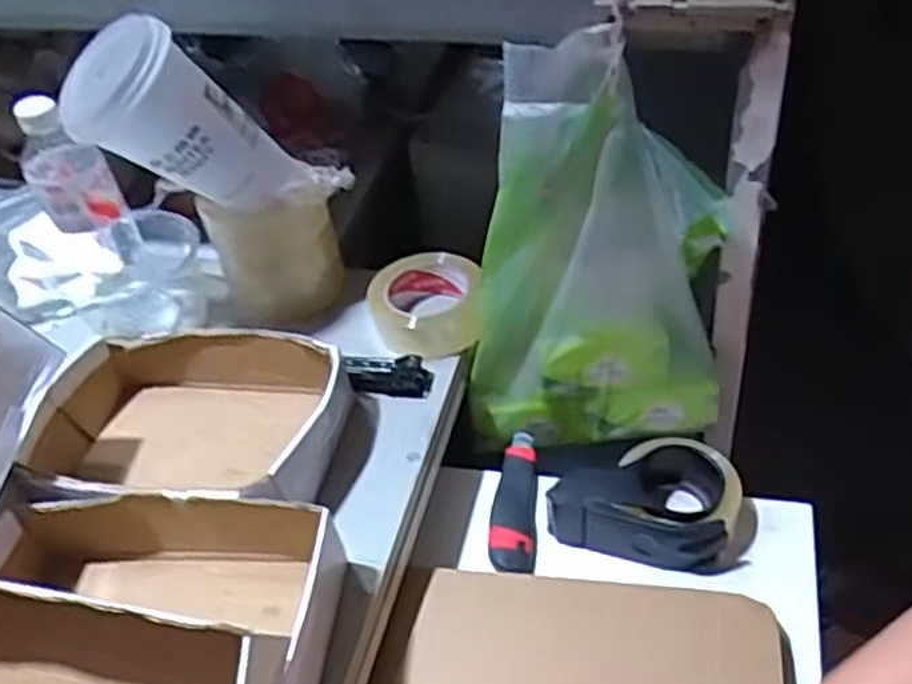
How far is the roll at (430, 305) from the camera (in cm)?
80.3
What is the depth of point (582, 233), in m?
0.721
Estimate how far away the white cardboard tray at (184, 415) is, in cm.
68.8
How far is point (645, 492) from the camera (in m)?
0.709
